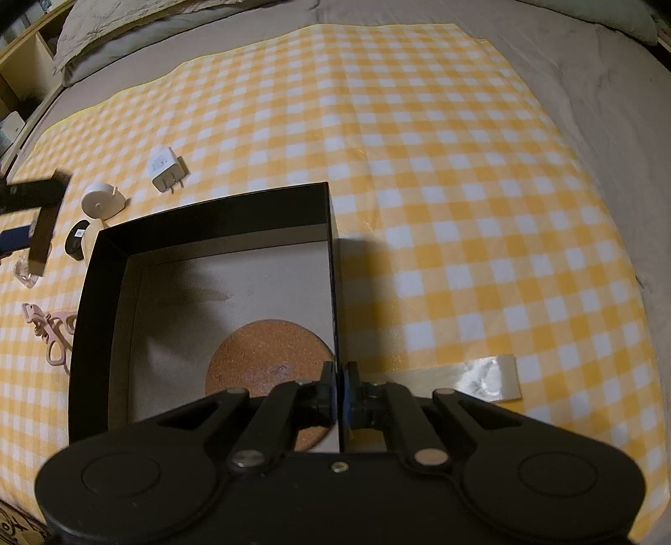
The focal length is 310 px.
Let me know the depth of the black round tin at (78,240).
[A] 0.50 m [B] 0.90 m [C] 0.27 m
C
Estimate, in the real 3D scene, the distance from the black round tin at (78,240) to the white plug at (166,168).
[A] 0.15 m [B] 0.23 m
A
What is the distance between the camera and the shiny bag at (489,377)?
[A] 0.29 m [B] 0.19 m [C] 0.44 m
B
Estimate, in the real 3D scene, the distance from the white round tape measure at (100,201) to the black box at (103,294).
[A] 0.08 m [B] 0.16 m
B
